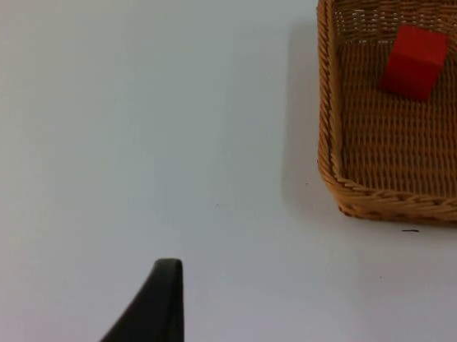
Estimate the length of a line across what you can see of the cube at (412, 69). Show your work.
Real size ≈ 6.8 cm
Endpoints: (404, 96), (426, 29)
Size in the image = sqrt((426 - 404)^2 + (96 - 29)^2) = 71 px
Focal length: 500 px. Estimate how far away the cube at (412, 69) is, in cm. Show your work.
Distance from the camera = focal length * real size / size in the image = 500 * 6.8 / 71 = 47.9 cm
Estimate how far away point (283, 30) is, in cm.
62.7
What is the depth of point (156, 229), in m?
0.45
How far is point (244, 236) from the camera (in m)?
0.44
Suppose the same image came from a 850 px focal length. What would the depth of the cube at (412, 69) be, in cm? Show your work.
Distance from the camera = focal length * real size / size in the image = 850 * 6.8 / 71 = 81.4 cm
